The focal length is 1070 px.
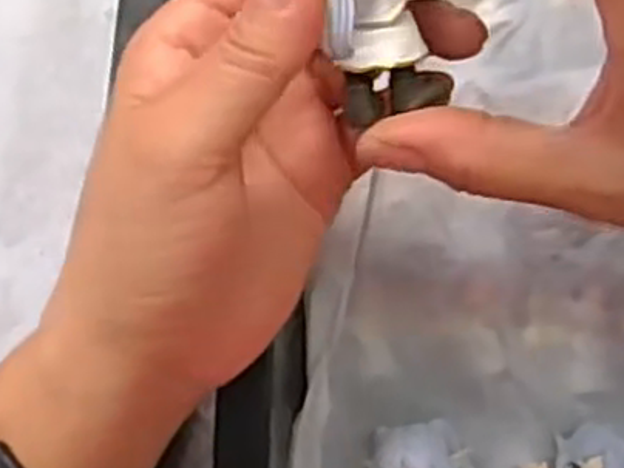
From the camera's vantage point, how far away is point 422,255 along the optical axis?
38.2 cm

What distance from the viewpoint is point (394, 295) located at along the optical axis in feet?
1.246

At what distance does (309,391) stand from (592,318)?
10.4 centimetres

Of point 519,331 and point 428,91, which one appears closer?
point 428,91

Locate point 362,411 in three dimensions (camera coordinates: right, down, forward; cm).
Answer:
(1.8, 6.3, 37.8)

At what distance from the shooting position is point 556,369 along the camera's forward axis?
0.378 m

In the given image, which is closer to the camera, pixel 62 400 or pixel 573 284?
pixel 62 400

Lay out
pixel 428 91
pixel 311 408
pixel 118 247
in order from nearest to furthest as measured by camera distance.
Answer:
pixel 118 247, pixel 428 91, pixel 311 408

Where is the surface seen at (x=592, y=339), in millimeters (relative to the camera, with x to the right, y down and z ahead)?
(100, 37, 376)

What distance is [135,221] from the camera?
24.1 centimetres

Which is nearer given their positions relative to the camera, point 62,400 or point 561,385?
point 62,400

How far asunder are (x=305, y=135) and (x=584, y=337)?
147 mm

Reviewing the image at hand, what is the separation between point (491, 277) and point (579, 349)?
41 mm

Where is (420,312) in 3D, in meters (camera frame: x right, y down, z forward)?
(0.039, 0.028, 0.380)

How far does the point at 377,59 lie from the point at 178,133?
0.185 feet

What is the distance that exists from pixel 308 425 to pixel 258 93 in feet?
0.519

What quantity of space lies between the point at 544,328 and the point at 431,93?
0.138 metres

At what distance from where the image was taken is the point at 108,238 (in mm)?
245

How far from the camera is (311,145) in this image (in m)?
0.290

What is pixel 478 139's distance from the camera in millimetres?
254

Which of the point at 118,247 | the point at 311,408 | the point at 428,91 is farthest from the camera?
the point at 311,408

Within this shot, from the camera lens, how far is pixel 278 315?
11.48 inches

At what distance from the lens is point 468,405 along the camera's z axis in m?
0.379
